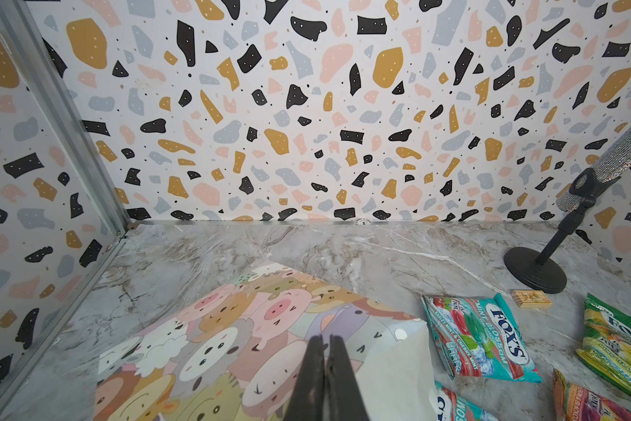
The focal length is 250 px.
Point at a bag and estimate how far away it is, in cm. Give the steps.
Position in the image: (472, 327)
Edge pixels: (480, 298), (482, 377)
Size in pixels = sqrt((482 - 480)**2 + (377 - 298)**2) = 79 px
Physical size ~ 12.5 cm
Distance = focal length * physical size / size in pixels = 250 * 12.5 / 79 = 39.6 cm
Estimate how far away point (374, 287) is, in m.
0.482
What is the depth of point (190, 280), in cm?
46.1
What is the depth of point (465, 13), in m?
0.431
